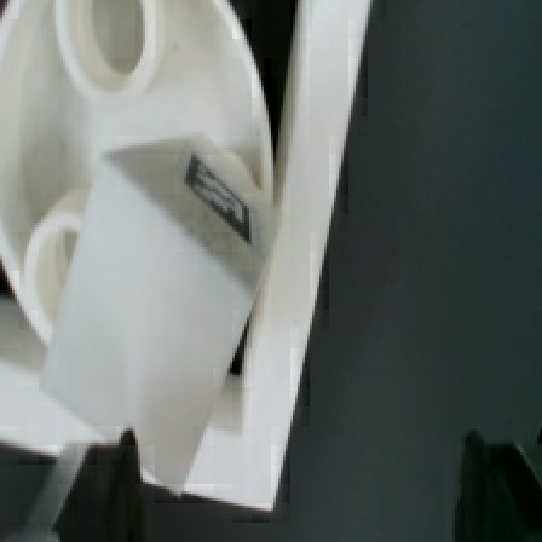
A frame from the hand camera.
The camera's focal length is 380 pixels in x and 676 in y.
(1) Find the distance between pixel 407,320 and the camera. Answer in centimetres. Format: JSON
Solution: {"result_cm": 19.9}
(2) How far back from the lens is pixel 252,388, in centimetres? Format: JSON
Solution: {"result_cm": 16.2}
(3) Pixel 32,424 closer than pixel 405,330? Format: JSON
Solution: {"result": true}
